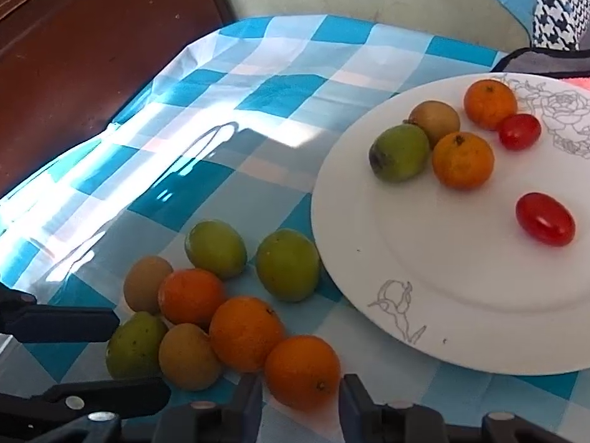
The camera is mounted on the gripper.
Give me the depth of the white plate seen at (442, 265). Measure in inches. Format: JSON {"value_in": 8.0}
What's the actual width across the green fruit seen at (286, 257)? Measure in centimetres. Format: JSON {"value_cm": 2.8}
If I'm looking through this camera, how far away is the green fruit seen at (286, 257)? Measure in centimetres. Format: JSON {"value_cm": 20.3}
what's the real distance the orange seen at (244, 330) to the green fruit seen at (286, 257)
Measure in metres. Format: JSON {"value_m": 0.038}
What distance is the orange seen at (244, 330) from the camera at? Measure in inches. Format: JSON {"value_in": 7.3}
